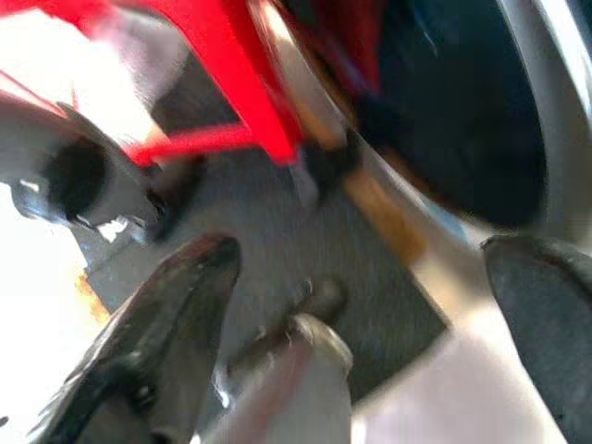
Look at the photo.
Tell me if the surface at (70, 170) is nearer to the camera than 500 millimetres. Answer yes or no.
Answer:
yes
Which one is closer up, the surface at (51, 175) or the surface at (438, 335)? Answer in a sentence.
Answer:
The surface at (51, 175) and the surface at (438, 335) differ in depth, and the closer of them is the surface at (51, 175).
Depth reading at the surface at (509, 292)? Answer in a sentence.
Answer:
The surface at (509, 292) appears at a camera distance of 89 millimetres.
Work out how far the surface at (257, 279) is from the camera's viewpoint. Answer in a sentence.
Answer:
From where the picture was taken, the surface at (257, 279) is about 659 millimetres away.
